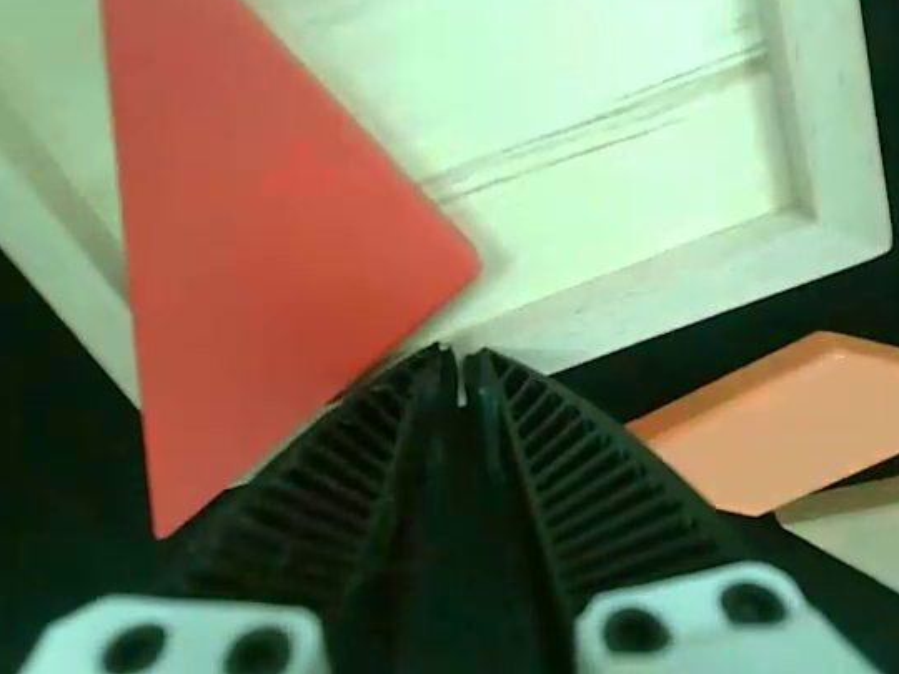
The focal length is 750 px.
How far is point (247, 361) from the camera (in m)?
0.121
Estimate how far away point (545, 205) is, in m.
0.117
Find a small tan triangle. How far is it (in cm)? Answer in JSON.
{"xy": [894, 535], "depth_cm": 14.3}
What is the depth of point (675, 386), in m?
0.132
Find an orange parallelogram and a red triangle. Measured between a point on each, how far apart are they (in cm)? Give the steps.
Orange parallelogram: at (814, 406), depth ≈ 12.6 cm
Red triangle: at (247, 225), depth ≈ 11.1 cm
Gap across the image ≈ 9.4 cm
Depth gap = 12.6 - 11.1 = 1.5 cm
Distance = √(gap across the image² + depth gap²) = √(9.4² + 1.5²) = 9.5 cm
